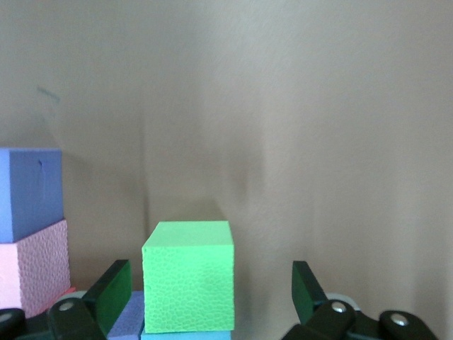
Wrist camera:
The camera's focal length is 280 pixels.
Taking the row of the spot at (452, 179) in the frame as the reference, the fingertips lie below it.
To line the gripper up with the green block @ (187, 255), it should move 1.4 cm to the left and 1.2 cm up.
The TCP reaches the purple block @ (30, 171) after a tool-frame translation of 12.8 cm to the left, 6.1 cm up and 3.0 cm forward.
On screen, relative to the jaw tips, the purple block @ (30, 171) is higher.
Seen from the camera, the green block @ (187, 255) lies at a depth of 16.6 cm.
